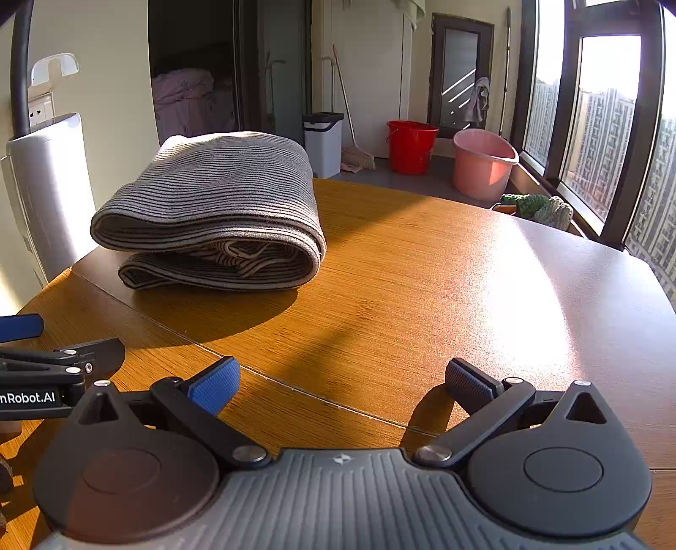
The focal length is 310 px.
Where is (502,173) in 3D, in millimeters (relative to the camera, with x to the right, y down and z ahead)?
(911, -654, 1551)

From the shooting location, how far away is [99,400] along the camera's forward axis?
6.1cm

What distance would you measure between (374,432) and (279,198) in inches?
4.57

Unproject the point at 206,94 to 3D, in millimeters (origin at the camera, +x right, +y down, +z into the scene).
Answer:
(-891, -1265, 1651)

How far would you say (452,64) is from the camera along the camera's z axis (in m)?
1.725

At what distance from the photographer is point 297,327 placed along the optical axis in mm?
157

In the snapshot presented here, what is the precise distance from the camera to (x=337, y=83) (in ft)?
5.858

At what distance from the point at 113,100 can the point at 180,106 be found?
4.180 ft

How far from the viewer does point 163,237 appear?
0.460ft

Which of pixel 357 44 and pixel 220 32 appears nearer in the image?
pixel 220 32

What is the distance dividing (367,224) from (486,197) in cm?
168.3

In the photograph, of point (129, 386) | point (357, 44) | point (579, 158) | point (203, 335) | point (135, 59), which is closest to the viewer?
point (129, 386)

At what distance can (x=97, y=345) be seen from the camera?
115 mm

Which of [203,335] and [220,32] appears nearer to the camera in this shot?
[203,335]

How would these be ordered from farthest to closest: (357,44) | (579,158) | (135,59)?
(357,44)
(579,158)
(135,59)

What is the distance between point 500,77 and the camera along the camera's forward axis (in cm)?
165.4

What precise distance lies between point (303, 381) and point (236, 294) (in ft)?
0.238

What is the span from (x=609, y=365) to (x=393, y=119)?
2.273 metres

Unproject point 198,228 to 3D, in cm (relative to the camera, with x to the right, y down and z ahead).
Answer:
(-6.9, -2.9, 13.9)

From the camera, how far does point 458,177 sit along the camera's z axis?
172.0 cm

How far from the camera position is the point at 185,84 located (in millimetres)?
1412

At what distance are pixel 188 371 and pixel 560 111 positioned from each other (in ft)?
6.137

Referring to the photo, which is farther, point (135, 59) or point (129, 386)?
point (135, 59)
